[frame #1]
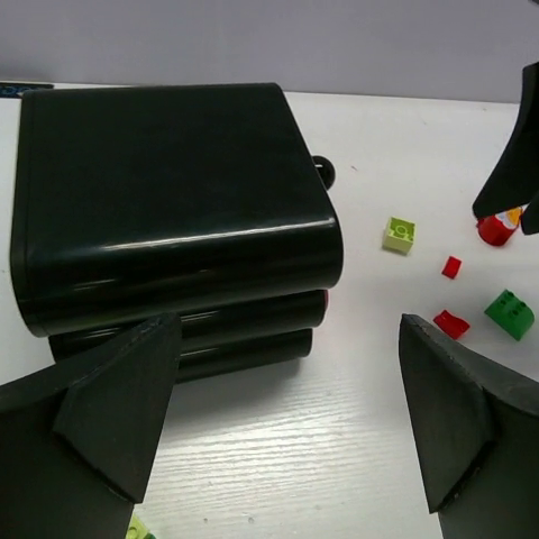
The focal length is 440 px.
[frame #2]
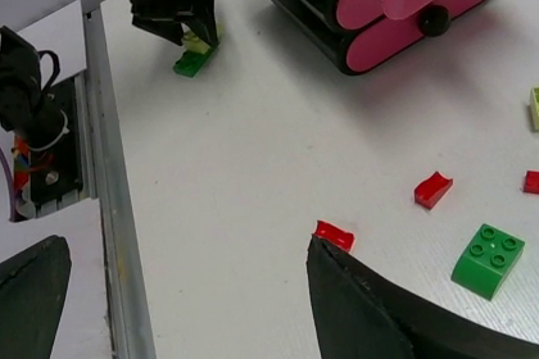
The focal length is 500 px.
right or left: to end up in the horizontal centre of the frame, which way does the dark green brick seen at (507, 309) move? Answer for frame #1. Left
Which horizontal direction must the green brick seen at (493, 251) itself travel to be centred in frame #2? Left
